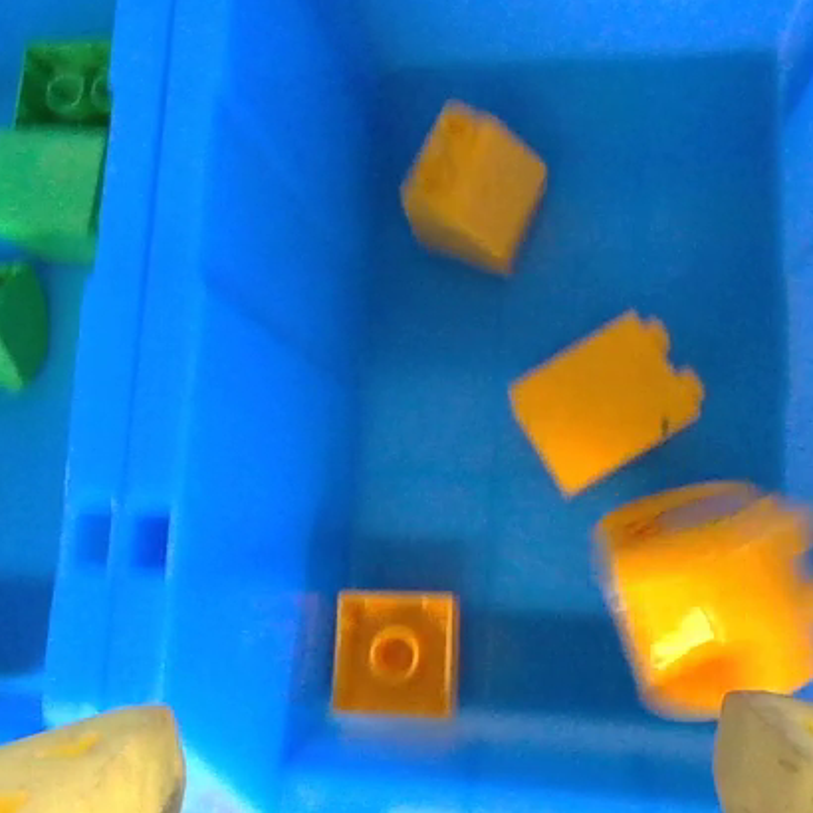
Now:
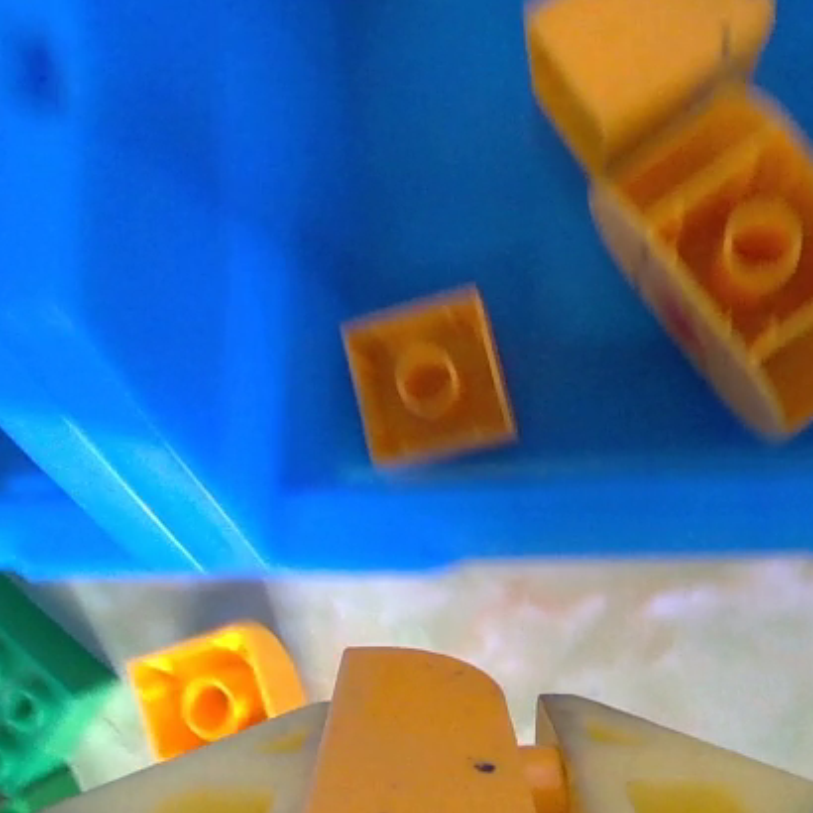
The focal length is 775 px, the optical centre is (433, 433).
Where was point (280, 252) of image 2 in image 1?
[298, 567]
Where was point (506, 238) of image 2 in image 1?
[480, 518]
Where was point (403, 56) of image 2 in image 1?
[407, 352]
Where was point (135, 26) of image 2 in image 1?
[217, 480]
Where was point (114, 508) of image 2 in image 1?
hidden
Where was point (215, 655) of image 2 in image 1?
out of view
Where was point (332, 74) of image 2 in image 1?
[348, 378]
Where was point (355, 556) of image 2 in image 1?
out of view
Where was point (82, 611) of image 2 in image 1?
hidden
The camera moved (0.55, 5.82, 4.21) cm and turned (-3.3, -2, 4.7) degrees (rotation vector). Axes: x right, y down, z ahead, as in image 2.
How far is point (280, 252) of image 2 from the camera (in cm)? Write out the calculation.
In image 1: (298, 567)
Lens distortion: small
Without the rotation = (298, 567) rotated by (3.3, 2, -4.7) degrees = (336, 530)
Parallax in y = 530 - 252 = 278 px
Pixels from centre = 530 - 433 = 97 px
Depth = (focal length * move down - pixels from centre * move ahead) / parallax = (775 * 5.82 - 97 * 4.21) / 278 = (4510.5 - 408.37) / 278 = 4102.13 / 278 = 14.8 cm
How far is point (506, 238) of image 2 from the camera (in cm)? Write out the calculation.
In image 1: (480, 518)
Lens distortion: small
Without the rotation = (480, 518) rotated by (3.3, 2, -4.7) degrees = (512, 468)
Parallax in y = 468 - 238 = 230 px
Pixels from centre = 468 - 433 = 35 px
Depth = (focal length * move down - pixels from centre * move ahead) / parallax = (775 * 5.82 - 35 * 4.21) / 230 = (4510.5 - 147.35) / 230 = 4363.15 / 230 = 19.0 cm
